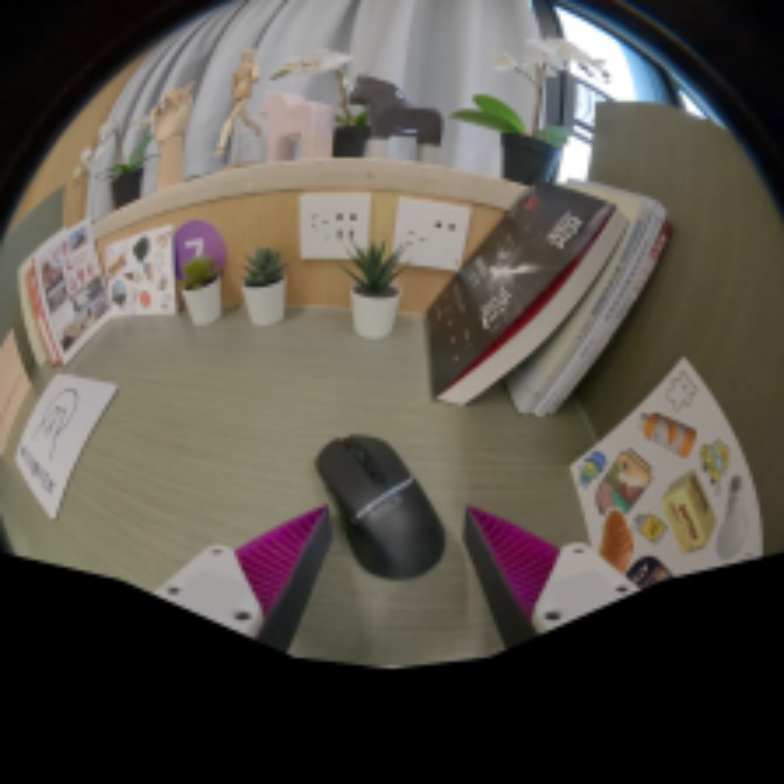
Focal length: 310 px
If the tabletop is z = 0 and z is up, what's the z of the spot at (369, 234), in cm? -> 11.0 cm
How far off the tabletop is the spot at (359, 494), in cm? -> 3.5 cm
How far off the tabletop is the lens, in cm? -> 19.8 cm
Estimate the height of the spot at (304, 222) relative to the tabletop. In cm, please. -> 12.4 cm
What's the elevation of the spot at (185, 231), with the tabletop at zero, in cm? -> 12.7 cm
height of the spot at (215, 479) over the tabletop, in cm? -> 0.0 cm
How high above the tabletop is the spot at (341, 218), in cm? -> 12.8 cm
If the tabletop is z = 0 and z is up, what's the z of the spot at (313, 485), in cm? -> 0.0 cm
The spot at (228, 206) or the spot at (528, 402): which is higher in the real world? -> The spot at (228, 206)
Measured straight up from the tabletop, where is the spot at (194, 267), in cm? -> 8.1 cm
